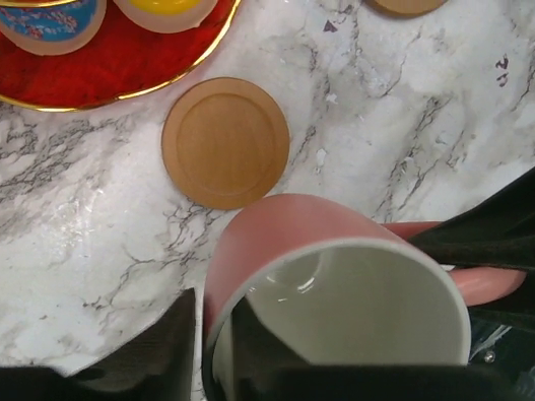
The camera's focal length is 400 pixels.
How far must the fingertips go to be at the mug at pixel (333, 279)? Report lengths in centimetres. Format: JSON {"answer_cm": 6.7}
